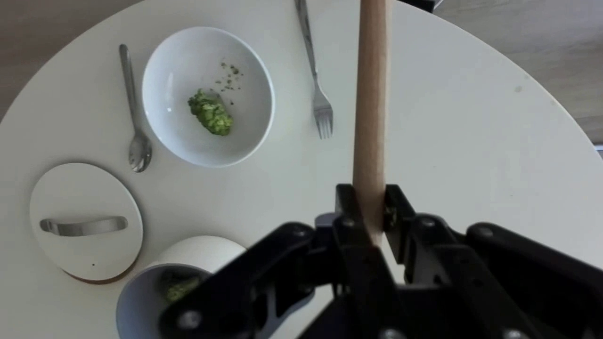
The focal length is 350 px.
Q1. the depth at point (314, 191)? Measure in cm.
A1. The depth is 50.7cm.

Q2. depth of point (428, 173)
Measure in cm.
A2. Point (428, 173) sits about 47.7cm away.

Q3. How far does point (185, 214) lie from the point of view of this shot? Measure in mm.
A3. That's 547mm.

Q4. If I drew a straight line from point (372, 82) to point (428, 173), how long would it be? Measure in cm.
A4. 35.4cm or so.

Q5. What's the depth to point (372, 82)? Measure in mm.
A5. That's 156mm.

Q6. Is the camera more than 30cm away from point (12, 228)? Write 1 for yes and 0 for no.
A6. 1

